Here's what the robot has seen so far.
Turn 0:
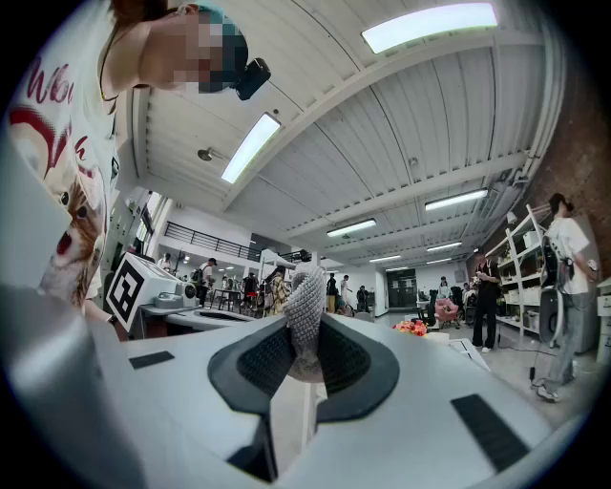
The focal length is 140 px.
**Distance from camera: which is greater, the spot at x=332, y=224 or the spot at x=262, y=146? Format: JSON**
{"result": "spot at x=332, y=224"}

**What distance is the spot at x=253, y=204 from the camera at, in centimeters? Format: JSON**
{"result_cm": 308}

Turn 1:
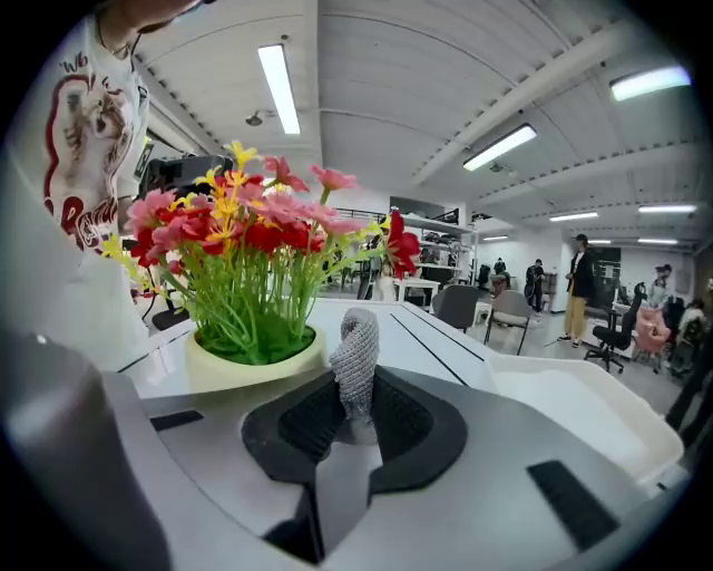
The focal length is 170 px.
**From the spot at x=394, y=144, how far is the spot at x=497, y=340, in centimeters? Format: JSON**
{"result_cm": 353}

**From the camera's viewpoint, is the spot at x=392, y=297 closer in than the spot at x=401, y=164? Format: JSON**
{"result": true}

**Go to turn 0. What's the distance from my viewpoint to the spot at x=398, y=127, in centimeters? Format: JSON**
{"result_cm": 131}

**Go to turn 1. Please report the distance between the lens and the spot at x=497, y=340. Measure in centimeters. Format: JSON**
{"result_cm": 211}

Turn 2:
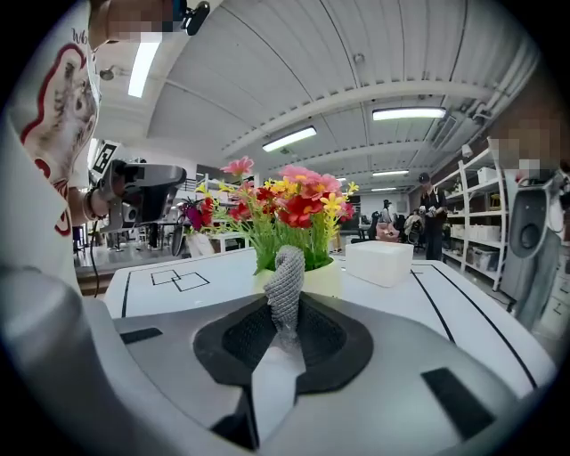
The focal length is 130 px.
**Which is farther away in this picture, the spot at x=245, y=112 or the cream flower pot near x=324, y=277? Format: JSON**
{"result": "spot at x=245, y=112"}

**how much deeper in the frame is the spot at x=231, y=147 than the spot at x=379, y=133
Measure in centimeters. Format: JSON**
{"result_cm": 60}

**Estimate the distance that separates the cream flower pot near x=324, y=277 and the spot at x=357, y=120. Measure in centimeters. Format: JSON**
{"result_cm": 326}

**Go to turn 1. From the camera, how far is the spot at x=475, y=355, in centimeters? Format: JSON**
{"result_cm": 24}

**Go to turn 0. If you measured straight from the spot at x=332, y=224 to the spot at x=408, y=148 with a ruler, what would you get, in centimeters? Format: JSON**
{"result_cm": 245}

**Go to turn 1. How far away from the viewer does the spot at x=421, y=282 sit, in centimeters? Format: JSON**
{"result_cm": 212}

